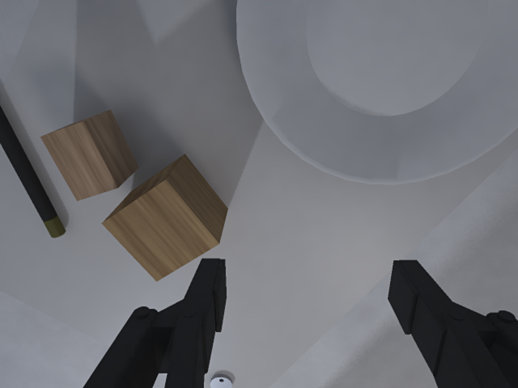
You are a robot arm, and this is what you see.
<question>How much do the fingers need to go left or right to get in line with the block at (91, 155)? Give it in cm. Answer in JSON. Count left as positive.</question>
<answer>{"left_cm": 12}</answer>
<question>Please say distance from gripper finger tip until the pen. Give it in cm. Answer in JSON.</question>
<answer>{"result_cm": 20}</answer>
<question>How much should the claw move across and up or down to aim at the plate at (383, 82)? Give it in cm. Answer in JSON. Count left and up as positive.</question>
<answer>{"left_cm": -5, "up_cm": 7}</answer>
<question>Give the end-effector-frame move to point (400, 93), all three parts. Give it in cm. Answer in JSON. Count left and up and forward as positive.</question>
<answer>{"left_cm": -6, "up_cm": 6, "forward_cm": 10}</answer>
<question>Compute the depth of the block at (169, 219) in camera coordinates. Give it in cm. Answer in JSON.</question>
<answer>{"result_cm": 21}</answer>
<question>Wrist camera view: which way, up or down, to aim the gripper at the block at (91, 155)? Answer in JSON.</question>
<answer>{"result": "up"}</answer>
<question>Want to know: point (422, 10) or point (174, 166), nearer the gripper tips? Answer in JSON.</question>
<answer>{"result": "point (174, 166)"}</answer>
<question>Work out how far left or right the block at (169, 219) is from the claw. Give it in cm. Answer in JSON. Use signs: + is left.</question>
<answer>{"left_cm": 7}</answer>
